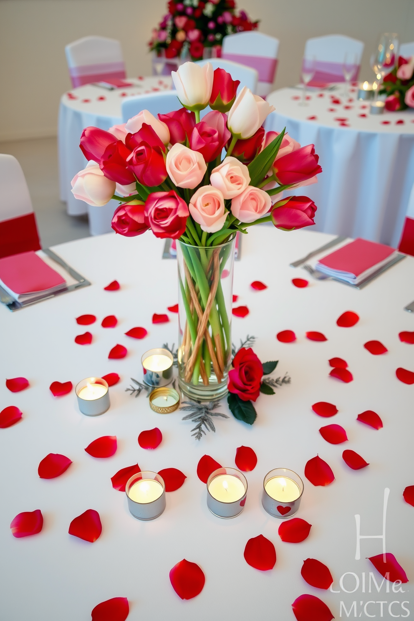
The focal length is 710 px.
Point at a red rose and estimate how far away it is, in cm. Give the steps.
Position in the image: (246, 375)
Endpoints: (245, 348), (245, 400)
Apparent span = 400 - 348 = 52 px
True span ~ 7.6 cm
Depth = focal length * true span / apparent span = 710 * 7.6 / 52 = 103.8 cm
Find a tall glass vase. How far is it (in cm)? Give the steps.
Position in the image: (204, 319)
Endpoints: (203, 400), (205, 248)
Apparent span = sqrt((205 - 203)**2 + (400 - 248)**2) = 152 px
True span ~ 21.7 cm
Depth = focal length * true span / apparent span = 710 * 21.7 / 152 = 101.4 cm
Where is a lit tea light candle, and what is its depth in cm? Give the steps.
Position in the image: (226, 492)
Endpoints: (225, 517), (228, 468)
Apparent span = sqrt((228 - 225)**2 + (517 - 468)**2) = 49 px
True span ~ 6.4 cm
Depth = focal length * true span / apparent span = 710 * 6.4 / 49 = 92.7 cm
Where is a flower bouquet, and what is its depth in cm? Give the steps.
Position in the image: (201, 201)
Endpoints: (193, 64), (208, 400)
Apparent span = sqrt((208 - 193)**2 + (400 - 64)**2) = 336 px
True span ~ 43.0 cm
Depth = focal length * true span / apparent span = 710 * 43.0 / 336 = 90.9 cm
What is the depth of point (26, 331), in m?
1.204
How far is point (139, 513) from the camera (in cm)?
88.9
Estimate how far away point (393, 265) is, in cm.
141.2
